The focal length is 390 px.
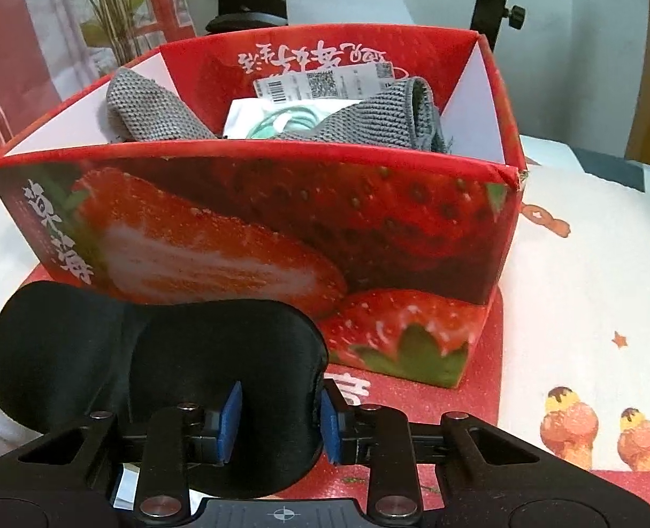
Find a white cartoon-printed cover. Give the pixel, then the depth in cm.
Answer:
(609,264), 24.9 cm

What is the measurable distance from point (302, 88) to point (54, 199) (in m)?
0.233

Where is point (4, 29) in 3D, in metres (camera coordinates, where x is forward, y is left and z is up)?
(0.371, 0.459, 0.371)

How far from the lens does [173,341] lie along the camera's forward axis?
158mm

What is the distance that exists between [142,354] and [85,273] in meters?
0.119

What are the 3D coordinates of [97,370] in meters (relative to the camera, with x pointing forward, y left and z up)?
(0.163, 0.108, -0.050)

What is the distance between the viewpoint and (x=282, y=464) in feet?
0.413

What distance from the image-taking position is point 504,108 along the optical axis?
149mm

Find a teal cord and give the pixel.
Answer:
[282, 122]

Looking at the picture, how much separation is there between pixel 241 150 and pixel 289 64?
9.35 inches

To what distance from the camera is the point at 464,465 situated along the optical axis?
0.226 ft

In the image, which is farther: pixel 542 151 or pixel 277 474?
pixel 542 151

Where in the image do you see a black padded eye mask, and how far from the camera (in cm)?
(170, 350), 15.7 cm

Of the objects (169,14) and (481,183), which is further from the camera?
(169,14)

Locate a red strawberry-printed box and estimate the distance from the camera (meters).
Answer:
(255,221), 0.154 meters

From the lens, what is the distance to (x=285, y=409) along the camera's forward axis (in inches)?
5.23

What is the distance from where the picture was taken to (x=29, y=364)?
0.169 meters

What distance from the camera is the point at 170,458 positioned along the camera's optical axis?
0.217 ft

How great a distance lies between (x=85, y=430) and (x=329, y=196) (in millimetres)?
103

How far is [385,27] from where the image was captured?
0.915ft

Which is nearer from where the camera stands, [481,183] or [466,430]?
[466,430]
